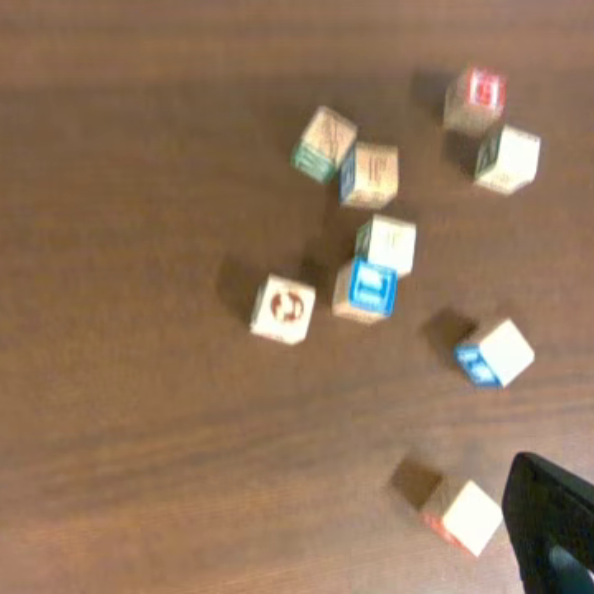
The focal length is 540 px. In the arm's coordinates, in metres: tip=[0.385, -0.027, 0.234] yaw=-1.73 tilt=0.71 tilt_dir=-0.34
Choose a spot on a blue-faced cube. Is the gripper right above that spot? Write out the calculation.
Blue-faced cube: at (494, 353)
Where the gripper would land: (182, 447)
Gap right in the image ≈ 0.196 m
Gap up in the image ≈ 0.061 m
Image right, in the arm's axes = (cos(yaw), sin(yaw)) = (cos(-1.73), sin(-1.73)) = (-0.159, -0.987)
Image up, in the arm's axes = (-sin(yaw), cos(yaw)) = (0.987, -0.159)
Move = gap right × image right + gap up × image up = 0.196 × (-0.159, -0.987) + 0.061 × (0.987, -0.159) = (0.029, -0.203) m
Goal = tip + move = (0.385, -0.027) + (0.029, -0.203) = (0.414, -0.230) m
Distance to move = √(0.029² + (-0.203)²) = 0.205 m
Lined up (within 0.02 m)? 0.205 ≥ 0.02, so no
